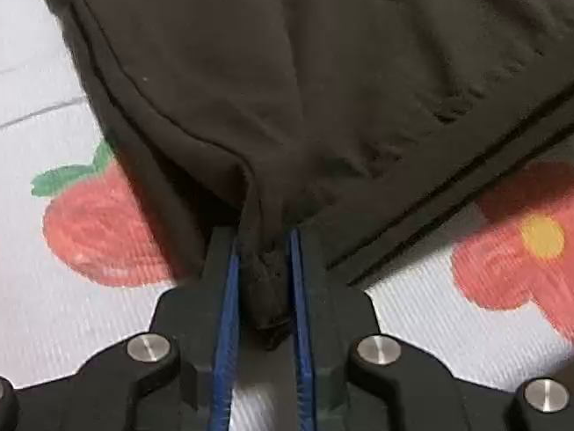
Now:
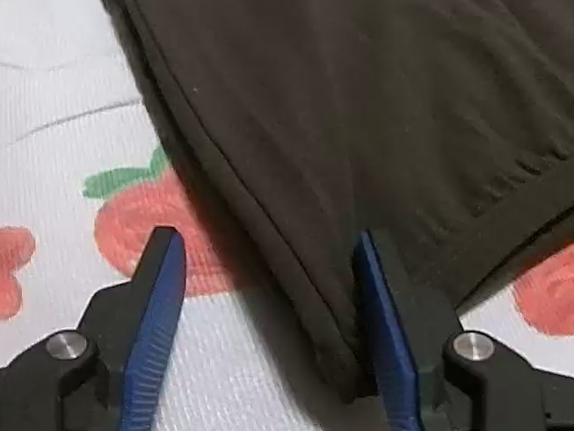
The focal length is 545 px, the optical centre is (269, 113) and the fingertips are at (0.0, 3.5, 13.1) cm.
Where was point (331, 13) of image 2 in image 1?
[276, 1]
